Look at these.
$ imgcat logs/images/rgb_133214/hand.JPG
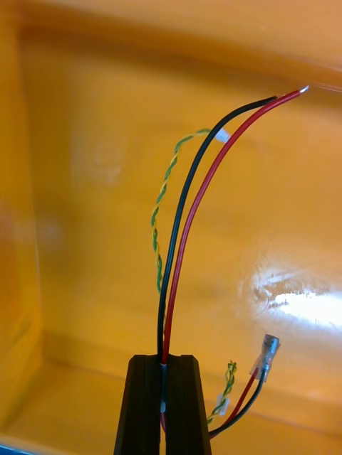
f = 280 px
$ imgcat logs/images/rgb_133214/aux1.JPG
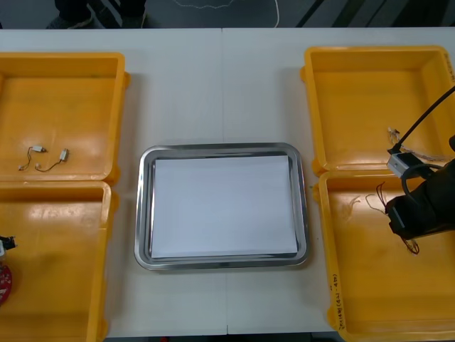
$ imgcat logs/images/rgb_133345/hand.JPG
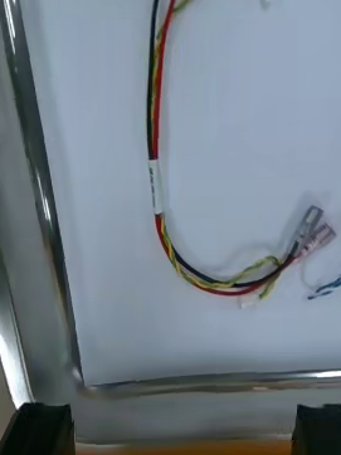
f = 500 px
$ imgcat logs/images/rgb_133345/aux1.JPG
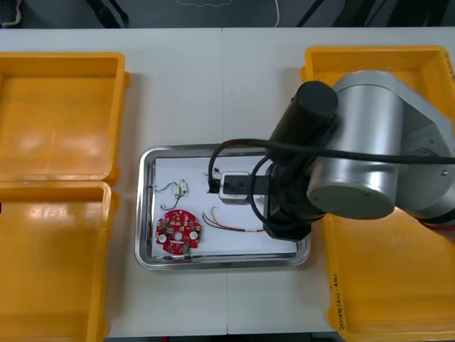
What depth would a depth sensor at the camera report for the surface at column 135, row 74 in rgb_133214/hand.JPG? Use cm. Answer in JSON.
{"result_cm": 13.6}
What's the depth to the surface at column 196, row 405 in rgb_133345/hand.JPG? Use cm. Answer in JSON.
{"result_cm": 23.0}
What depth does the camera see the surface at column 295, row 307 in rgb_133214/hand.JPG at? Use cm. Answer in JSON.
{"result_cm": 19.1}
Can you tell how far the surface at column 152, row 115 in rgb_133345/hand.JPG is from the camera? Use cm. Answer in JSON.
{"result_cm": 20.1}
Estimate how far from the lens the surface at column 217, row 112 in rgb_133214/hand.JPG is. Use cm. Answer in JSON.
{"result_cm": 13.9}
